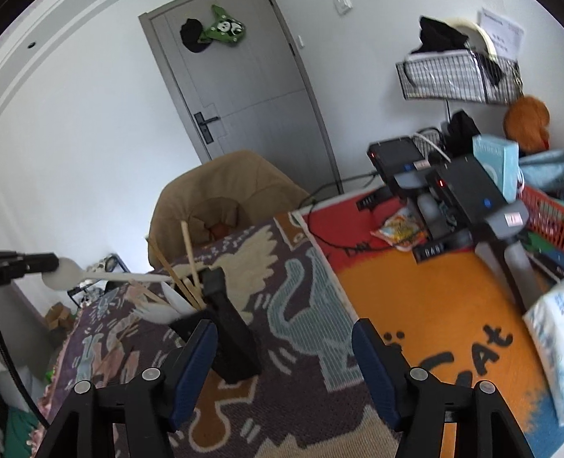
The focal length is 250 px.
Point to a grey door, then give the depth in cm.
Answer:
[255, 99], 152.3 cm

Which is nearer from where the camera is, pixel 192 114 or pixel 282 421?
pixel 282 421

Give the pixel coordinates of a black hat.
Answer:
(194,35)

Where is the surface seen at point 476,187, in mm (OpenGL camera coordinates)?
(227, 56, -233)

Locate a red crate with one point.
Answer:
(551, 218)

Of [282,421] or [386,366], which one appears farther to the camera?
[282,421]

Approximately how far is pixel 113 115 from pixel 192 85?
59.3 centimetres

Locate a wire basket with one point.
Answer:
[457, 79]

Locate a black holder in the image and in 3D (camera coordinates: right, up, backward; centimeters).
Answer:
(230, 341), at (-5.2, -11.1, -23.1)

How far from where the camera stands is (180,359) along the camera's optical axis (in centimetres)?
7.9

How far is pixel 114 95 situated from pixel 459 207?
76.42 inches

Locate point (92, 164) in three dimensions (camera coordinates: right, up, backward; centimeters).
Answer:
(-139.4, 52.4, -145.1)

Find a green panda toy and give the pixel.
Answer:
(224,29)

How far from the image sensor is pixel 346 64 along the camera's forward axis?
93.8 centimetres

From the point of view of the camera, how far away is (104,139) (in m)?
1.403

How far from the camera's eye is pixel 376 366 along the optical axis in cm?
7.7

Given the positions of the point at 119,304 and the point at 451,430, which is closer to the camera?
the point at 451,430

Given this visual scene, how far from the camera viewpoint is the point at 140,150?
1508mm

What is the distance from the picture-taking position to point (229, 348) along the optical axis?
23.4cm

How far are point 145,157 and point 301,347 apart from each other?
172.3cm

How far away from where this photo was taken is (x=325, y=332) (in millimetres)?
279

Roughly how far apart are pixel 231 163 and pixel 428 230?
0.565 m

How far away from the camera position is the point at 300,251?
17.35 inches
